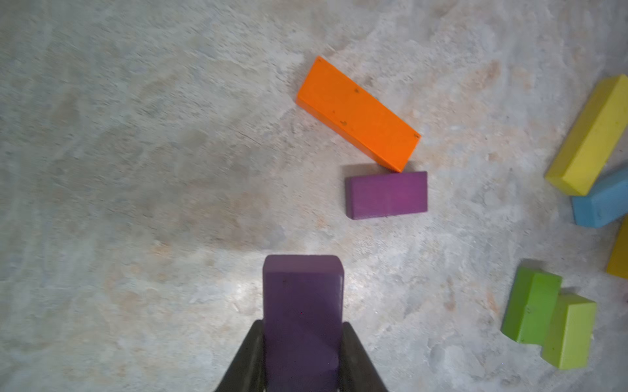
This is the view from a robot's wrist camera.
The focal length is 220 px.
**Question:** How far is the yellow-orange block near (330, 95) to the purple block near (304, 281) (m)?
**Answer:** 0.114 metres

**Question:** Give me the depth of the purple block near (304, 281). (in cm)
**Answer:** 7.5 centimetres

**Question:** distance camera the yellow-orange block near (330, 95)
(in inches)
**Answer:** 5.6 inches

